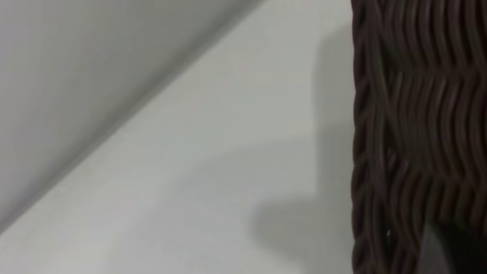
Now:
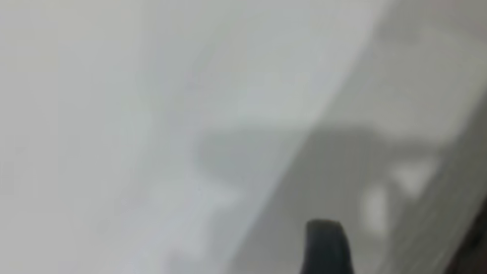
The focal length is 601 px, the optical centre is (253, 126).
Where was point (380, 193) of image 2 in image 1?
out of view
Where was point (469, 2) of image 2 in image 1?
out of view
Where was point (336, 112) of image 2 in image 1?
out of view
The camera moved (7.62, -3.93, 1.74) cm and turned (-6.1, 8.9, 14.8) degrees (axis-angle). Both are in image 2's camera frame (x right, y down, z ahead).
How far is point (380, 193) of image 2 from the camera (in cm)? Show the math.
In image 1: out of view, so can't triangulate
Depth by eye ≈ 30.0 cm
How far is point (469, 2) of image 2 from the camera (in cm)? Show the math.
In image 1: out of view, so can't triangulate
Depth by eye ≈ 30.0 cm
